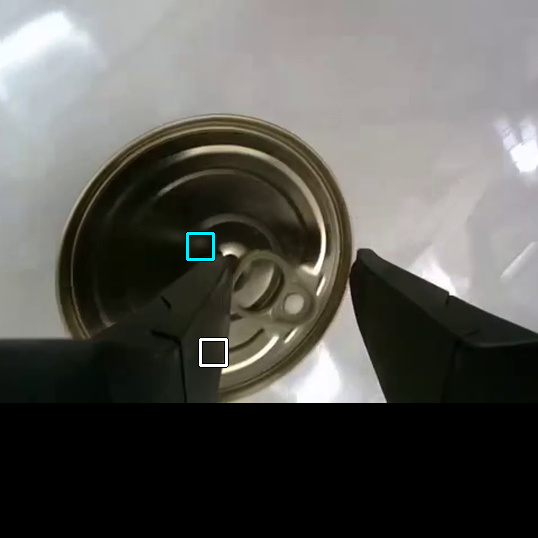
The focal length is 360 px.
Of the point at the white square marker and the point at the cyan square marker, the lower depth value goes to the point at the white square marker.
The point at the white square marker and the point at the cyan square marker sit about 47 mm from each other.
